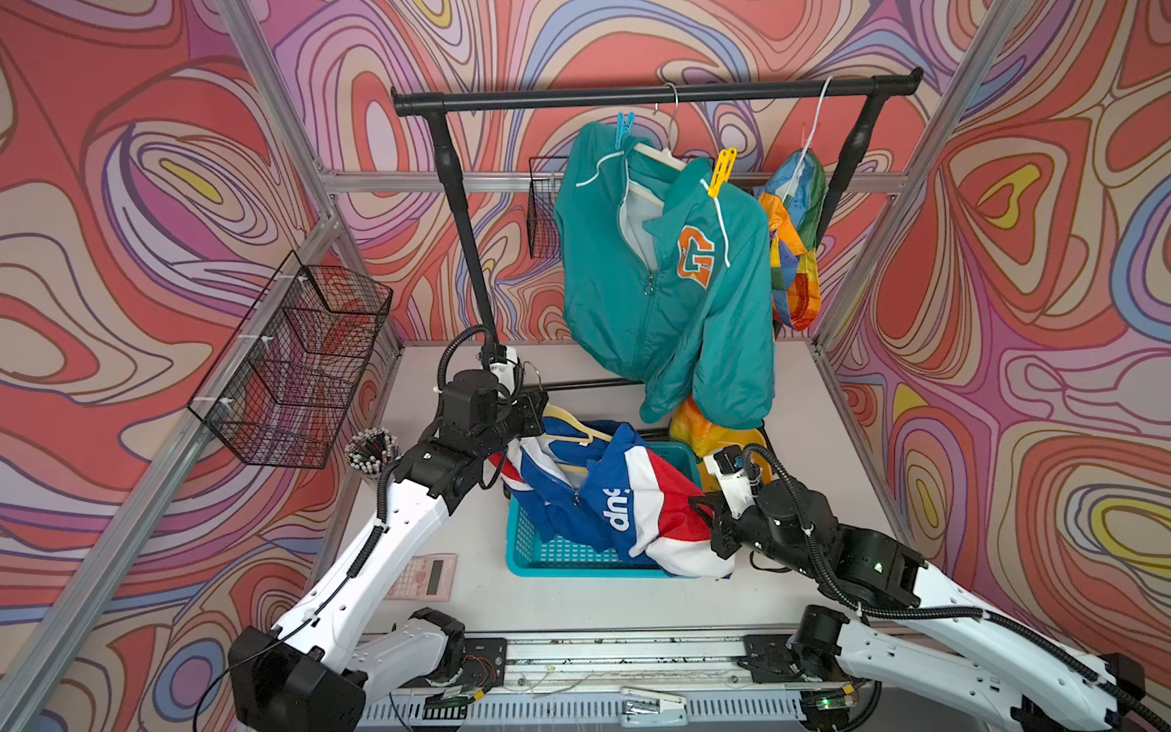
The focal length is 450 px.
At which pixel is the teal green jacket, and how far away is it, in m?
(673, 293), 0.740 m
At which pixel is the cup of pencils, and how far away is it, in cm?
(367, 451), 81.7 cm
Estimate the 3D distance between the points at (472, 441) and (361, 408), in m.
0.69
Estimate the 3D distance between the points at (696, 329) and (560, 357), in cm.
58.2
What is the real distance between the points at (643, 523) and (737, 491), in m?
0.18
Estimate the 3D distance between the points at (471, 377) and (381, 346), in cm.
77.0
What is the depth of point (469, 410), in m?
0.54
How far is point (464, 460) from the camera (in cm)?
53.8
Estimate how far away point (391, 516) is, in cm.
48.2
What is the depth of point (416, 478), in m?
0.51
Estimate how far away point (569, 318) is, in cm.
84.3
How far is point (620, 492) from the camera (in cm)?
75.8
